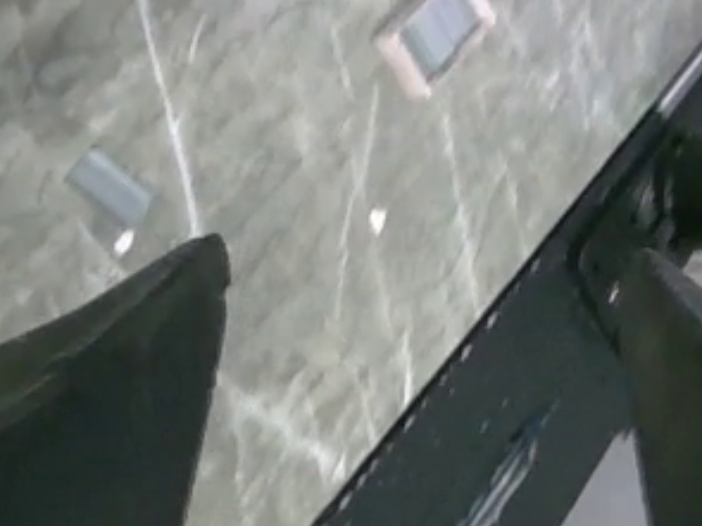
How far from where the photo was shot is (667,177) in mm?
485

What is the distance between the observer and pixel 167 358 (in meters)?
0.13

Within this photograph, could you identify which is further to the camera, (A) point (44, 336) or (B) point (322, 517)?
(B) point (322, 517)

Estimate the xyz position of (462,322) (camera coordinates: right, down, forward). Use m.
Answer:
(0.049, 0.026, 0.411)

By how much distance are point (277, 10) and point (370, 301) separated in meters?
0.12

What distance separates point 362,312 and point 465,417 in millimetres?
77

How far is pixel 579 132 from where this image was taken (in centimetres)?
45.5

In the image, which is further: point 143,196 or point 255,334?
point 255,334

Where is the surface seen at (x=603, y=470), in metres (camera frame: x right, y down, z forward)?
(0.130, 0.106, 0.483)

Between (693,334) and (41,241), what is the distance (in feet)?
0.76

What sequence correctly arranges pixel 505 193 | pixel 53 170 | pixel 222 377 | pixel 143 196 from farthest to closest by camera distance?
pixel 505 193
pixel 222 377
pixel 143 196
pixel 53 170

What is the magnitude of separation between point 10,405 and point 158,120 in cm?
23.4

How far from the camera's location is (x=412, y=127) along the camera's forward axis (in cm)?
38.3

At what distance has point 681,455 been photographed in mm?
108

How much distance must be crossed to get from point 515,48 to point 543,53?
2.1cm

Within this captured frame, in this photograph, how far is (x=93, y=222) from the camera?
30.1cm

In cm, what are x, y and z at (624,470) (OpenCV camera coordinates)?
(14.6, 11.0, 49.6)

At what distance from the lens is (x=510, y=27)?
41.6 centimetres

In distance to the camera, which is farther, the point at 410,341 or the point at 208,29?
the point at 410,341

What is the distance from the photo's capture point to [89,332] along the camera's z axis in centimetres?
10.9

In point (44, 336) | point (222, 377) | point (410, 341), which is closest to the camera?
point (44, 336)

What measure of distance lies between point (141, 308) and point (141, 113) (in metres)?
0.20

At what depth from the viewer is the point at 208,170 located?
0.33m
